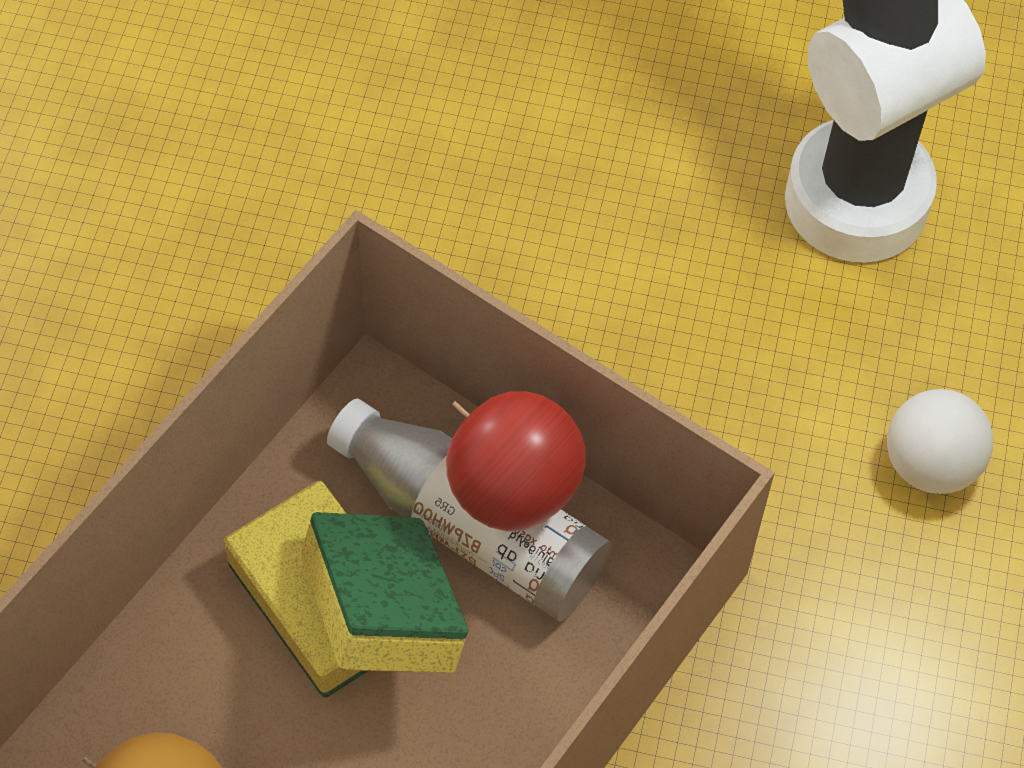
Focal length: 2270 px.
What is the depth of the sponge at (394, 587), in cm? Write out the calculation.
Actual size ≈ 6.7 cm
Edge pixels: (321, 613), (444, 571)
Size in the image = √((444 - 321)² + (613 - 571)²) = 130 px
Distance from the camera = focal length × actual size / size in the image = 2270 × 6.7 / 130 = 117.0 cm
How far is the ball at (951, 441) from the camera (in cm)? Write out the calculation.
Actual size ≈ 5.5 cm
Edge pixels: (887, 441), (992, 441)
Size in the image = 992 - 887 = 105 px
Distance from the camera = focal length × actual size / size in the image = 2270 × 5.5 / 105 = 118.9 cm
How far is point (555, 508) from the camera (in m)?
1.14
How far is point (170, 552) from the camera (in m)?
1.22
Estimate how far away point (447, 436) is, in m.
1.21
